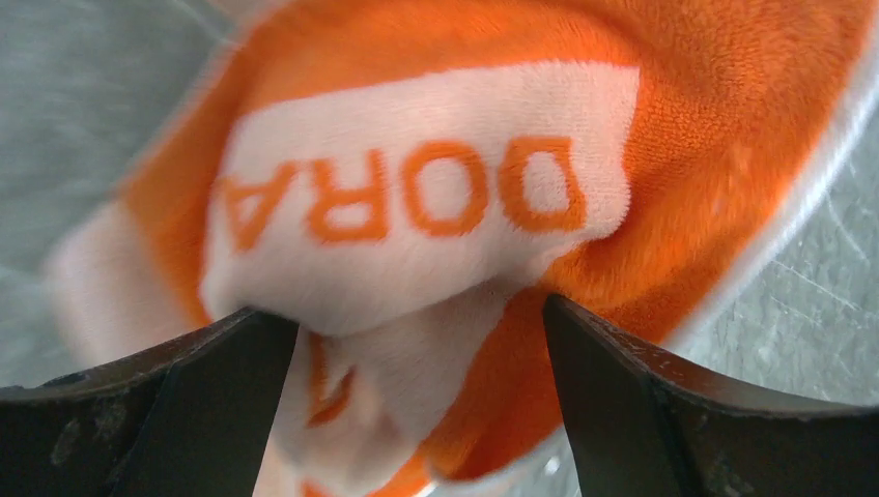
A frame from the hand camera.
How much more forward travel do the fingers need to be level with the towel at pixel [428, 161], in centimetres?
About 1.0 cm

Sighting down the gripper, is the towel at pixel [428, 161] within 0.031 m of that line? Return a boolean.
False

